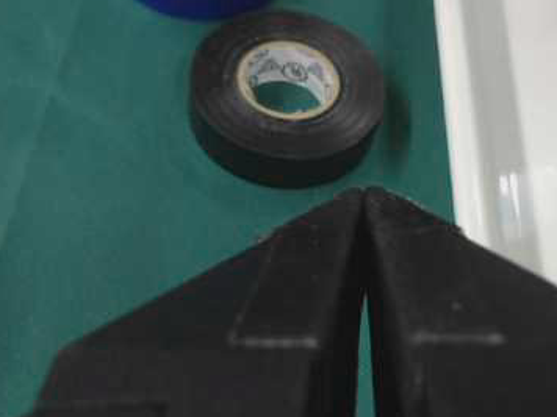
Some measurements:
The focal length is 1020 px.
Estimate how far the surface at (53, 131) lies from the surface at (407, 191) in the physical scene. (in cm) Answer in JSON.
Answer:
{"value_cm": 12}
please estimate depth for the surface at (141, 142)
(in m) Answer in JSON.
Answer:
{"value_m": 0.34}
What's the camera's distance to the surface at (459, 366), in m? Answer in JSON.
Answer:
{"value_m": 0.08}
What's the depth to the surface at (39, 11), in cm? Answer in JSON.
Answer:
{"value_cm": 37}
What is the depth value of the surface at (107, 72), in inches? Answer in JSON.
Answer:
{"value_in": 14}
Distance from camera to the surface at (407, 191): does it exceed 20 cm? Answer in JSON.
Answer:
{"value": true}
